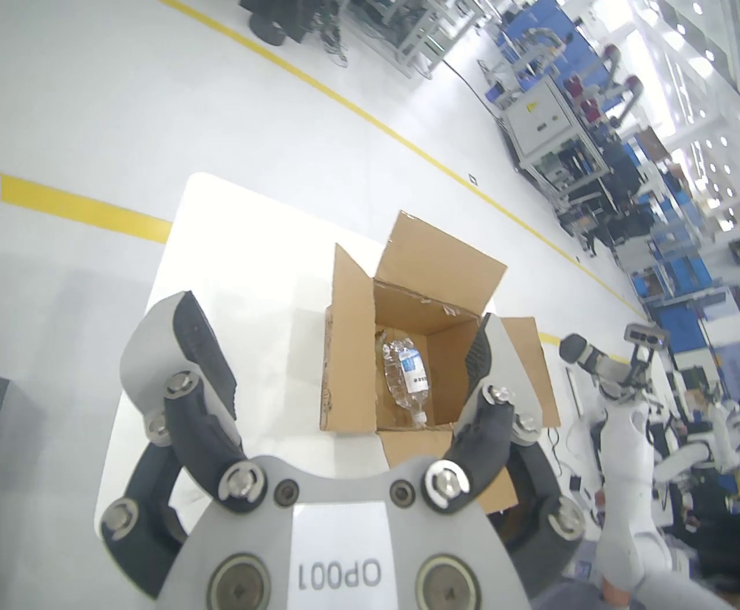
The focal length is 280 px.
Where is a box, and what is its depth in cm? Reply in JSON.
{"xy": [430, 291], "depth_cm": 51.9}
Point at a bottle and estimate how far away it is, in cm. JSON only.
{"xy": [407, 382], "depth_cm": 57.1}
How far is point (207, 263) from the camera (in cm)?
47.5
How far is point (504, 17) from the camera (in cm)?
420.6
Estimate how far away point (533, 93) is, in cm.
395.4
